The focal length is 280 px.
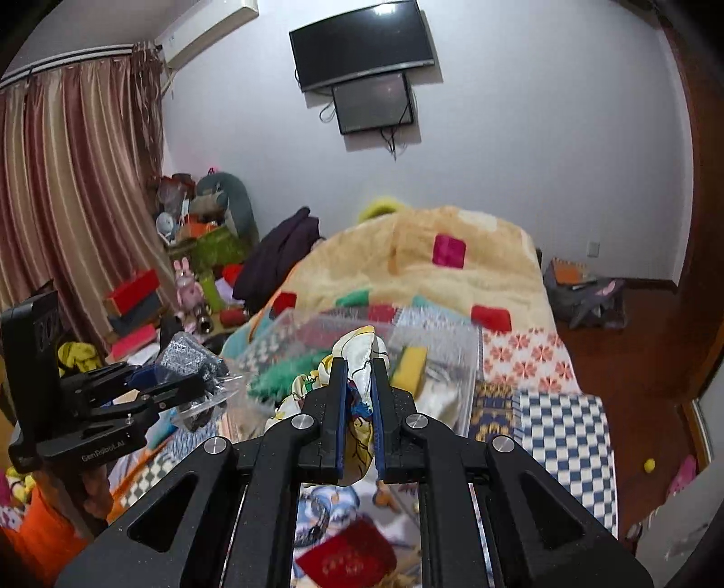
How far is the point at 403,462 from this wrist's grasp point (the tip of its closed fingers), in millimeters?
65

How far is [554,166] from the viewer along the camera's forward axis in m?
1.05

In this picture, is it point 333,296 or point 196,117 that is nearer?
point 333,296

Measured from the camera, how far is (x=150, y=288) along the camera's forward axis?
1035 mm

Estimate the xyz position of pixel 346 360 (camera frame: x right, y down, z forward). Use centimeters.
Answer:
(-0.3, 2.6, 12.0)

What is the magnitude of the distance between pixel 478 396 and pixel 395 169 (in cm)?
135.8

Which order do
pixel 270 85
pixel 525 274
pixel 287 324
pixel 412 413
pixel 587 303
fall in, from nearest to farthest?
pixel 412 413, pixel 287 324, pixel 525 274, pixel 587 303, pixel 270 85

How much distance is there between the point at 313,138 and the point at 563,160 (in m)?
1.40

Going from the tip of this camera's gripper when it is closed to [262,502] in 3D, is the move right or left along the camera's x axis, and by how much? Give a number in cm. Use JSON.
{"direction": "left", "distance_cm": 2.1}

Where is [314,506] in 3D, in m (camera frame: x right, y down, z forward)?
(-0.038, 0.196, 0.211)

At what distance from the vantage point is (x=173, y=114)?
150.6cm

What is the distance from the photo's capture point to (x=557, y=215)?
1186mm

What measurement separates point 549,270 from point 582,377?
0.64m

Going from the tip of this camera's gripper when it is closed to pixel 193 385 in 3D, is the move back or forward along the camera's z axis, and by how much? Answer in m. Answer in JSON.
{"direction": "forward", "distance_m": 0.041}

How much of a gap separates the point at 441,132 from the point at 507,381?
1.30 meters

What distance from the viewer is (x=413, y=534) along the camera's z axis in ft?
0.57

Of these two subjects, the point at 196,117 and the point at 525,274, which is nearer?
the point at 525,274

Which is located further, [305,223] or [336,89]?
[336,89]

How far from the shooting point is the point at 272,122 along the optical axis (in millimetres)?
1405

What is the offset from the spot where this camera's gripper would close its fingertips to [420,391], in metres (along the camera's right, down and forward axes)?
(0.067, 0.058, 0.142)

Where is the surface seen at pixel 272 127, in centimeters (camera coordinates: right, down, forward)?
(-49.9, -105.3, 142.5)

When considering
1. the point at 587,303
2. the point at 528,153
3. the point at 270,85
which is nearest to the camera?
the point at 587,303

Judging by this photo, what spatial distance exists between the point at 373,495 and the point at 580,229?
1.68 m

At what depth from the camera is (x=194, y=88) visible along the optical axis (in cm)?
135.8

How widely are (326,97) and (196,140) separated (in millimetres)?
1073

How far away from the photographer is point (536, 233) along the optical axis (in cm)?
128.7

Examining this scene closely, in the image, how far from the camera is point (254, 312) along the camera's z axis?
37.41 inches
